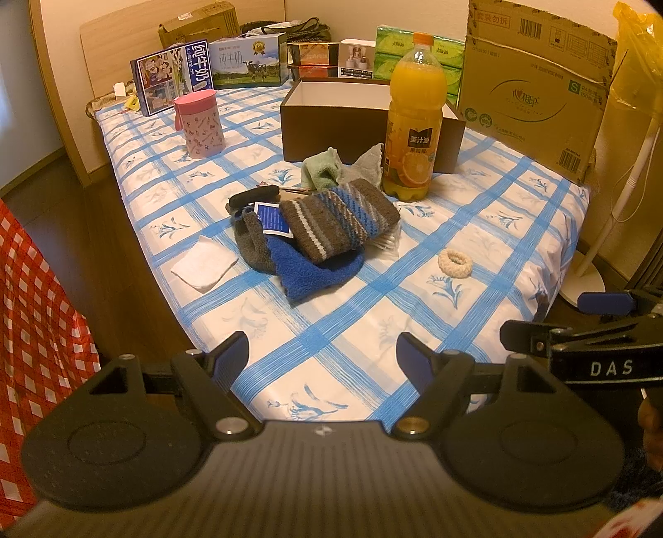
Q: From the camera's point of view, how much farther is the pale green cloth located at (323, 169) than the blue fuzzy sock located at (319, 271), in millimetres?
A: 103 mm
Q: What's the camera depth reading for the pink cup located at (199, 122), in millimetres?
A: 561 mm
Q: Please compare the grey cloth located at (368, 164) and the striped grey-and-blue knit sock located at (338, 223) and say which is nearer to the camera.
A: The striped grey-and-blue knit sock
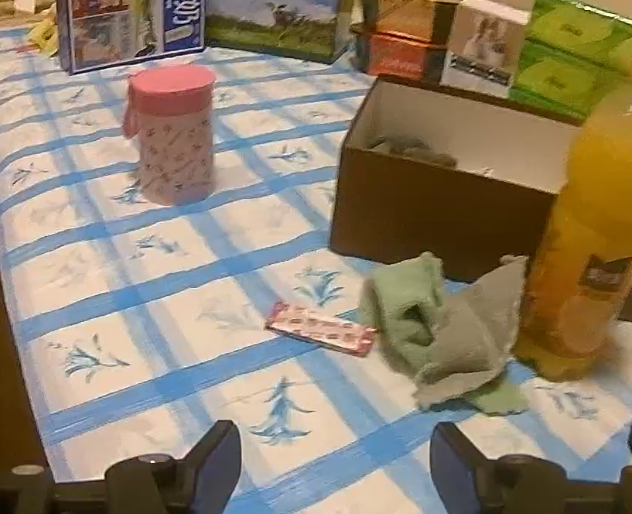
Q: From the camera's point of view, how much farther is the surface at (497, 121) than the blue-checked bedsheet located at (166, 283), in millimetres?
A: 182 mm
Q: What's the camera depth reading for the surface at (213, 393), in millimetres?
A: 424 mm
Q: Please compare the surface at (203, 150) and the orange juice bottle located at (599, 235) and say which is nearer to the camera.
A: The orange juice bottle located at (599, 235)
